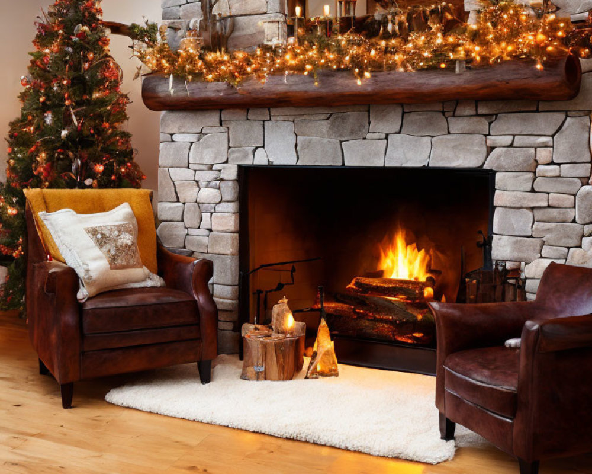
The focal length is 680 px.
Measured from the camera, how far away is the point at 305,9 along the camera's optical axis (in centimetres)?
380

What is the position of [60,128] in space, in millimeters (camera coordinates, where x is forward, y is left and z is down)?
(4496, 1550, -712)

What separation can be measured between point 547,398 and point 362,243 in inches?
76.1

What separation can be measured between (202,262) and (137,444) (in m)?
1.05

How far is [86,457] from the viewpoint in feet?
8.50

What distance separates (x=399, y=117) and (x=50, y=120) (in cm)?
239

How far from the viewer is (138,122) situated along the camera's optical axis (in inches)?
200

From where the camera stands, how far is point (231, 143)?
12.8 feet

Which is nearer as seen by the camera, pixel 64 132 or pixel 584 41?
pixel 584 41

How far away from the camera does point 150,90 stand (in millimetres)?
3877

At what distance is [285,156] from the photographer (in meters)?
3.78

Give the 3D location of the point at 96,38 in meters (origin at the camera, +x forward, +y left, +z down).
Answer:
(4.48, 1.31, -1.30)

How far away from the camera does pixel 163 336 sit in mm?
3293

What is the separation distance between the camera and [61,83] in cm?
446

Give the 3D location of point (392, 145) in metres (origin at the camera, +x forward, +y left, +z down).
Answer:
(3.50, -0.49, -0.47)

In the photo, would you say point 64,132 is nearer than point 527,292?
No

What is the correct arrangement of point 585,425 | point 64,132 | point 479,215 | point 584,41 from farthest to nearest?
point 64,132 > point 479,215 > point 584,41 > point 585,425

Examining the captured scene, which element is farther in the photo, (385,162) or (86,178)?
(86,178)

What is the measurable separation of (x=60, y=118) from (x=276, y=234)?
5.43 feet

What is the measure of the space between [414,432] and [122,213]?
6.07 ft

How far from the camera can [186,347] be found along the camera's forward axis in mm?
3357

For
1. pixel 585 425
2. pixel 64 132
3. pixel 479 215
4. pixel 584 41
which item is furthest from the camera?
pixel 64 132

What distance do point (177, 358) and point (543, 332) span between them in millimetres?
1797
